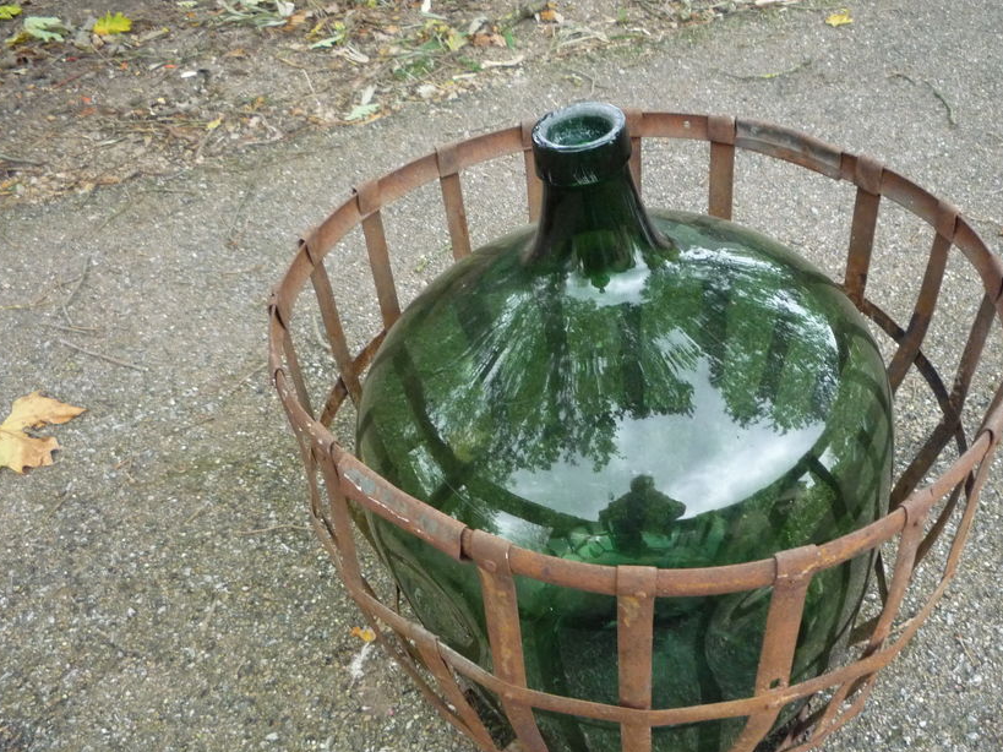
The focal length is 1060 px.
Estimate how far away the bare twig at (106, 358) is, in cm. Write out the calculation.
Edge pixels: (56, 341), (143, 371)
True size ≈ 13.3 cm
Size in pixels = sqrt((143 - 56)^2 + (371 - 341)^2) = 92 px
Distance = focal length * true size / size in pixels = 1060 * 13.3 / 92 = 153.2 cm
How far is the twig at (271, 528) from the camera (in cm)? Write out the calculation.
Edge pixels: (240, 532), (311, 528)
True size ≈ 8.7 cm
Size in pixels = sqrt((311 - 240)^2 + (532 - 528)^2) = 71 px
Distance = focal length * true size / size in pixels = 1060 * 8.7 / 71 = 129.9 cm
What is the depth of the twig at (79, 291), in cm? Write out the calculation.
Edge pixels: (91, 257), (65, 319)
True size ≈ 10.5 cm
Size in pixels = sqrt((91 - 65)^2 + (319 - 257)^2) = 67 px
Distance = focal length * true size / size in pixels = 1060 * 10.5 / 67 = 166.1 cm
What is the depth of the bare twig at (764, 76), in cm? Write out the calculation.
Edge pixels: (730, 78), (812, 62)
True size ≈ 17.2 cm
Size in pixels = sqrt((812 - 730)^2 + (78 - 62)^2) = 84 px
Distance = focal length * true size / size in pixels = 1060 * 17.2 / 84 = 217.0 cm
